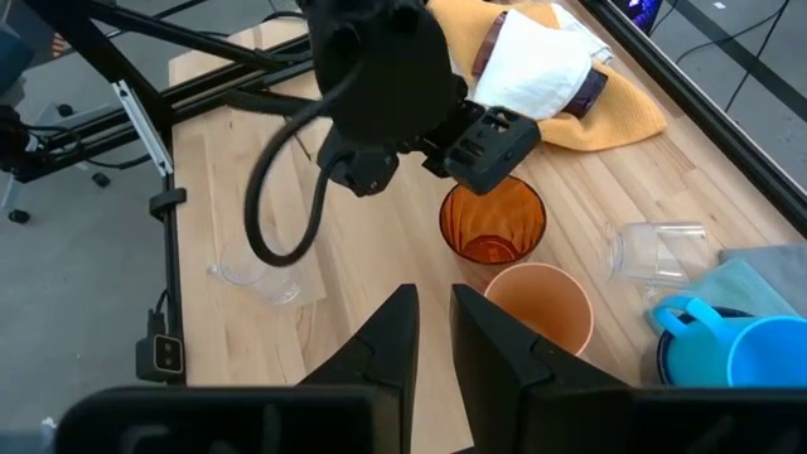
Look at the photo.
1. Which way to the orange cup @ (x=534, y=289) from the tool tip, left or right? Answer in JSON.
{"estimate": "right"}
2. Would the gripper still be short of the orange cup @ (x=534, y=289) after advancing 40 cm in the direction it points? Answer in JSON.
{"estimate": false}
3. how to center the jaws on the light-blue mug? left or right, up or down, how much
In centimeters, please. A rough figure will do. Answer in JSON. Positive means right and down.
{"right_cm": 21, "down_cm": 13}
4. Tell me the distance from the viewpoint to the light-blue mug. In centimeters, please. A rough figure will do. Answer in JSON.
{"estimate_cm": 29}
